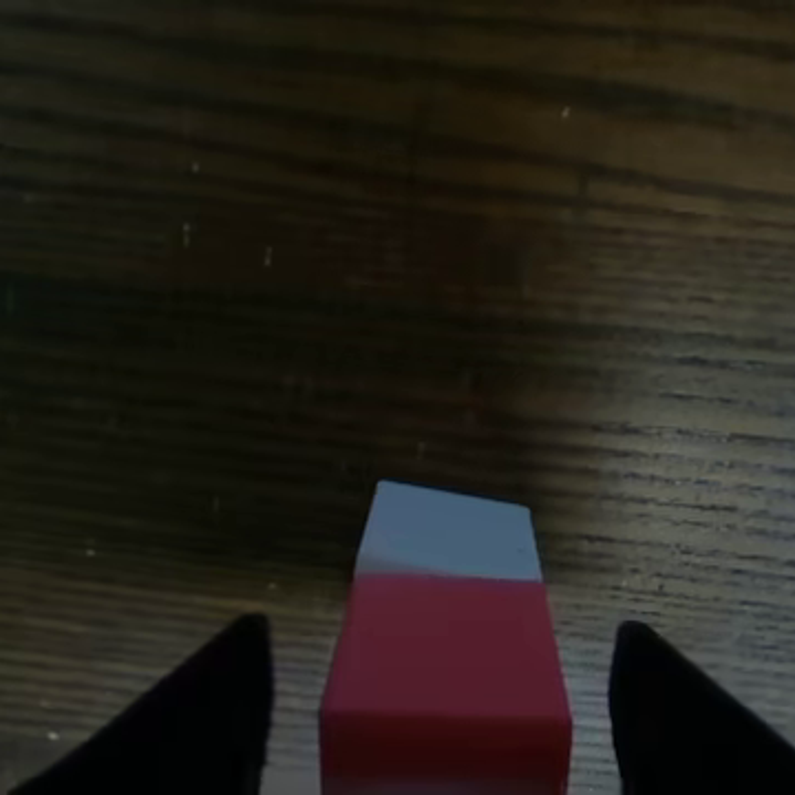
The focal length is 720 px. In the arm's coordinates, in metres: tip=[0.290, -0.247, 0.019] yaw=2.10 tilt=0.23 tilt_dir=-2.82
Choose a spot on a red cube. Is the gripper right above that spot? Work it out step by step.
Red cube: at (447, 696)
Spot straight below the gripper: (434, 663)
Error right in the image ~ 0.002 m
Error up in the image ~ 0.011 m (as if seen from straight overhead; perspective puts the point's pixel below the landing spot)
Image right, in the arm's axes = (cos(yaw), sin(yaw)) = (cos(2.10), sin(2.10)) = (-0.505, 0.863)
Image up, in the arm's axes = (-sin(yaw), cos(yaw)) = (-0.863, -0.505)
Move = error right * image right + error up * image up = 0.002 * (-0.505, 0.863) + 0.011 * (-0.863, -0.505) = (-0.011, -0.004) m
Goal = tip + move = (0.290, -0.247) + (-0.011, -0.004) = (0.279, -0.251) m
Distance to move = sqrt((-0.011)**2 + (-0.004)**2) = 0.012 m
Lined up (within 0.02 m)? 0.012 < 0.02, so yes
